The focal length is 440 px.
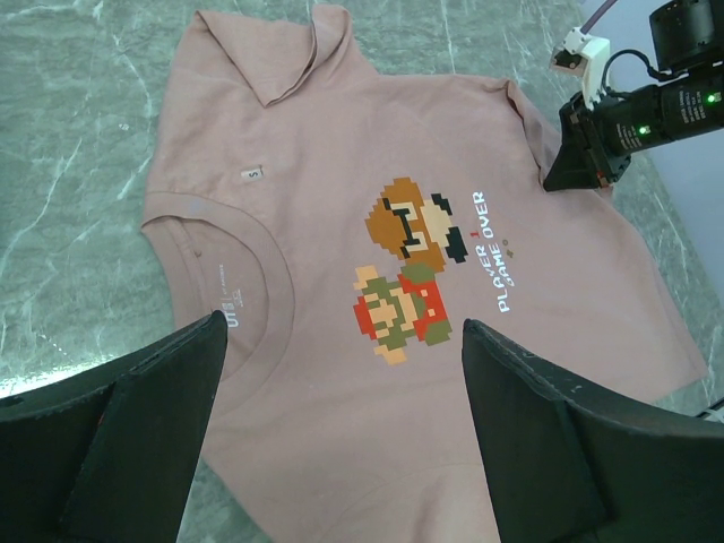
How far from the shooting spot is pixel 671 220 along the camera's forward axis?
69.6 cm

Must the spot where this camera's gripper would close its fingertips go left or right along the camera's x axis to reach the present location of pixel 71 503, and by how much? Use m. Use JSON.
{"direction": "left", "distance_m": 0.042}

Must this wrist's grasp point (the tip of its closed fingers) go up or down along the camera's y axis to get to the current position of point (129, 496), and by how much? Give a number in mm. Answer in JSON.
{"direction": "down", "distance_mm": 28}

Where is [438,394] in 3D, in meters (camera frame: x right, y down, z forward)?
(0.072, 0.111, 0.411)

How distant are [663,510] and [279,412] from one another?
1.035ft

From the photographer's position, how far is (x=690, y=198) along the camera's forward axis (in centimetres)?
71.0

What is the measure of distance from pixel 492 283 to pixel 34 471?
46.2cm

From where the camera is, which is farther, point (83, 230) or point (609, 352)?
point (609, 352)

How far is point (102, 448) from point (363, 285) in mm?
337

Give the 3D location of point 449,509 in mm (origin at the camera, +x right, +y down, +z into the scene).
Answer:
(77, 204, 380)

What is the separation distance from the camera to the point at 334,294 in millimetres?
396

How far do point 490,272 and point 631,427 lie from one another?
0.439 metres

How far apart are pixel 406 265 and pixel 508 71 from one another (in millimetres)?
378

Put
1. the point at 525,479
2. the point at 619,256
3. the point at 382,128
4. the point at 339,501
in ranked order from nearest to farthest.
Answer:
the point at 525,479
the point at 339,501
the point at 382,128
the point at 619,256

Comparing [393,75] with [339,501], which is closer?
[339,501]

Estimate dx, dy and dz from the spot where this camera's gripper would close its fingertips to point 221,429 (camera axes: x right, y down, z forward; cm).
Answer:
(-9.6, 9.6, 17.3)

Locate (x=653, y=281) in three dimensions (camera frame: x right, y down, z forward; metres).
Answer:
(0.414, 0.010, 0.620)

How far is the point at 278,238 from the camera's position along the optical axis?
0.387m

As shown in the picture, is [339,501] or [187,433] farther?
[339,501]

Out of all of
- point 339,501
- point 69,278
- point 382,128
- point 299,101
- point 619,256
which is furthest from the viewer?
point 619,256

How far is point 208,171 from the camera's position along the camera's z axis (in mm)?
376

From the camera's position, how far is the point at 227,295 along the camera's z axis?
1.160ft

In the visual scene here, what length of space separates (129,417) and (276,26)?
0.481m

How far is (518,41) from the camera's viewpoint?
0.669 meters

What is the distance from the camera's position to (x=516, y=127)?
58.7 centimetres

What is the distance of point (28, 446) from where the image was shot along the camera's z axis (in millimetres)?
62

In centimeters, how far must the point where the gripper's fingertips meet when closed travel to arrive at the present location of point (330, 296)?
24.5
